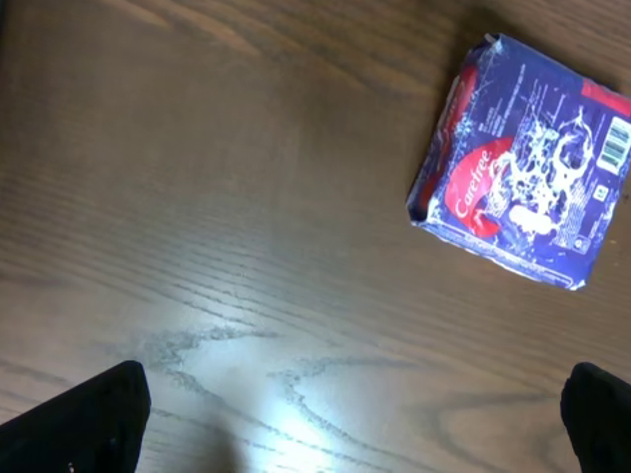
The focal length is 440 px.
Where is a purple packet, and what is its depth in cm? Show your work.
Location: (516, 190)
Edge pixels: (490, 259), (565, 67)
Span in the image = √((565 - 490)² + (259 - 67)²) = 206 px
Actual span ≈ 12.6 cm
Distance = focal length × actual span / span in the image = 440 × 12.6 / 206 = 26.9 cm
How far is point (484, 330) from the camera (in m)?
0.333
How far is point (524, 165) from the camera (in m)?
0.259
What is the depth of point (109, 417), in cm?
8.3
